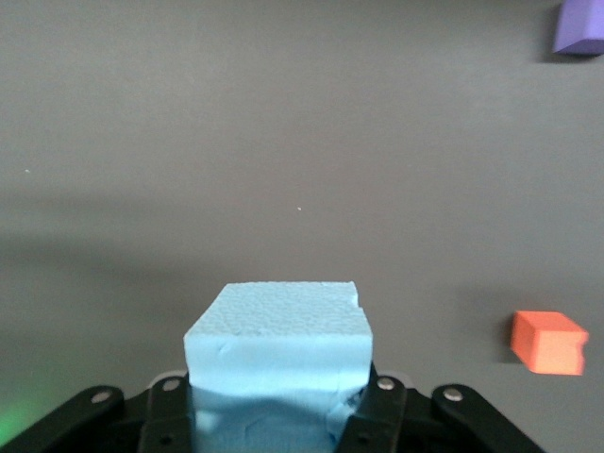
Tell me: pixel (38, 191) or the small sky-blue foam cube at (276, 354), which is nearer the camera? Tell me briefly.
=> the small sky-blue foam cube at (276, 354)
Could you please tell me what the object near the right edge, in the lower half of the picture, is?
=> A small orange block
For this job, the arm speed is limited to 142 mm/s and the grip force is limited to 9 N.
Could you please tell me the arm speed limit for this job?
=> The arm speed limit is 142 mm/s.
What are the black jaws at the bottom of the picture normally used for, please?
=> They are normally used for gripping and holding objects.
How far is pixel (410, 243) from pixel (79, 235)? (in m) Roughly is fine. Tell me briefly.
=> That's roughly 0.50 meters.
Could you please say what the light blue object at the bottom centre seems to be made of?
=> It seems to be made of foam.
Estimate depth: pixel (92, 343). (in m) Roughly is fine. Tell me briefly.
=> 0.59 meters, roughly.
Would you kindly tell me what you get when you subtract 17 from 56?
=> Subtracting 17 from 56 gives 39.
Checking: how far is pixel (479, 293) from the small sky-blue foam cube at (276, 354)? (in m) Roughly is fine. Tell me briefly.
=> Around 0.50 meters.
